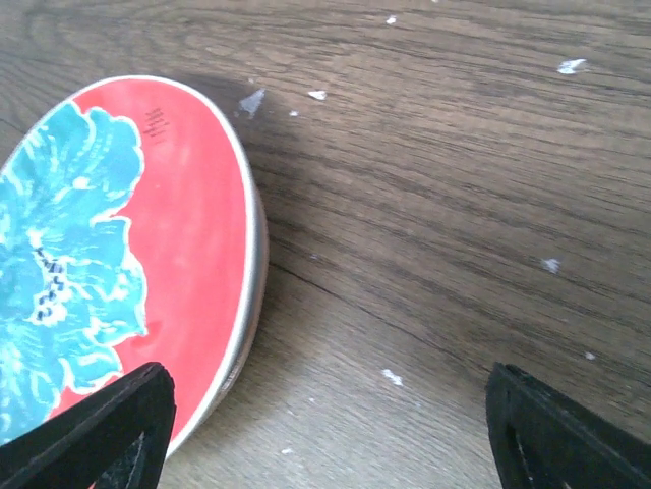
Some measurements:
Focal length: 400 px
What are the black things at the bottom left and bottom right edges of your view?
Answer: your gripper's fingers
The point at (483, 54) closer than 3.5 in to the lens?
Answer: No.
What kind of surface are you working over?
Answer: a dark wood-grain surface
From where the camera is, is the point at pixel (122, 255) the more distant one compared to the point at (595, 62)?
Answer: Yes.
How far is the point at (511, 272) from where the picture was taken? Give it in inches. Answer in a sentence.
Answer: In camera coordinates, the point at (511, 272) has a depth of 6.3 in.
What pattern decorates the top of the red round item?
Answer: a large turquoise flower
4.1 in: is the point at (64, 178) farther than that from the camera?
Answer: Yes.
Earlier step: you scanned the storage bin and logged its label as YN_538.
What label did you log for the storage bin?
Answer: YN_538
